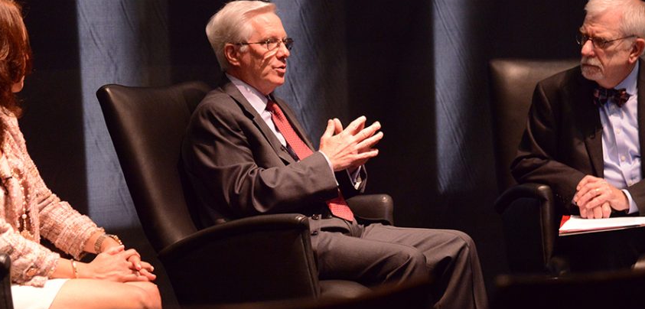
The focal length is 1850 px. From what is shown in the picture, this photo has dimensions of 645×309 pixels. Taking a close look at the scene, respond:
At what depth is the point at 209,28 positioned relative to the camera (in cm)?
658

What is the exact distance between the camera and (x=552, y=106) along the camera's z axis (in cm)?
688

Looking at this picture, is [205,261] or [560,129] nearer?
[205,261]

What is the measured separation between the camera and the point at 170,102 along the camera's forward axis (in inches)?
247

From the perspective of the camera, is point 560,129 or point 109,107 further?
point 560,129

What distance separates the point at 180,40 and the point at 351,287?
8.41 ft

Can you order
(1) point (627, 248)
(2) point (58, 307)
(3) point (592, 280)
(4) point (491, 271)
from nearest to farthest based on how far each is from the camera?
(3) point (592, 280) → (2) point (58, 307) → (1) point (627, 248) → (4) point (491, 271)

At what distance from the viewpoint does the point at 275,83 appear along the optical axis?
6441mm

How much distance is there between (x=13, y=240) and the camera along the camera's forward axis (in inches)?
177

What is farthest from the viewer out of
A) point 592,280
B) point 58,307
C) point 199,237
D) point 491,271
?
point 491,271

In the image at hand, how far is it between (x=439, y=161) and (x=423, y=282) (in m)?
6.94

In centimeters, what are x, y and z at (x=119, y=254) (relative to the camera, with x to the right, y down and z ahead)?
(-55, 27, 500)

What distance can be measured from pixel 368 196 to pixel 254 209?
3.06 feet

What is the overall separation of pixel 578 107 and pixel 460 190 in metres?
2.64

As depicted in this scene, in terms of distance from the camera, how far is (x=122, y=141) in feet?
18.8

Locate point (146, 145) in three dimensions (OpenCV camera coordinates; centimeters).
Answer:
(-55, -3, 578)

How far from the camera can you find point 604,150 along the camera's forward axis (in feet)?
22.3

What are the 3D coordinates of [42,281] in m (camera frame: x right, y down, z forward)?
(-0.68, 0.31, 4.50)

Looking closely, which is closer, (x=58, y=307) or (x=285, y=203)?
(x=58, y=307)

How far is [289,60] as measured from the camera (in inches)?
337

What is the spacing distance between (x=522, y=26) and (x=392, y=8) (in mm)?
709

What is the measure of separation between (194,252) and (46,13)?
2173 millimetres

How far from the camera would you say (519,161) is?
688 cm
